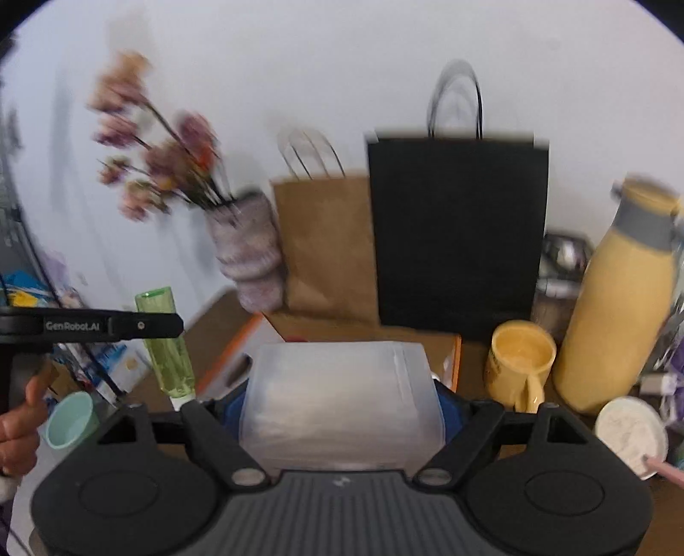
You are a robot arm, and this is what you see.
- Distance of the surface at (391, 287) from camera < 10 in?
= no
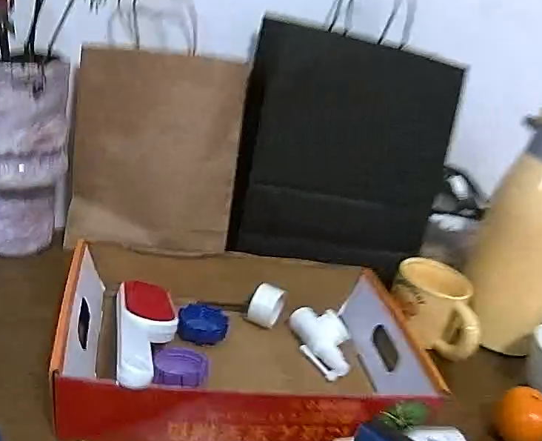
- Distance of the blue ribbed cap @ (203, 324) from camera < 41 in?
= yes
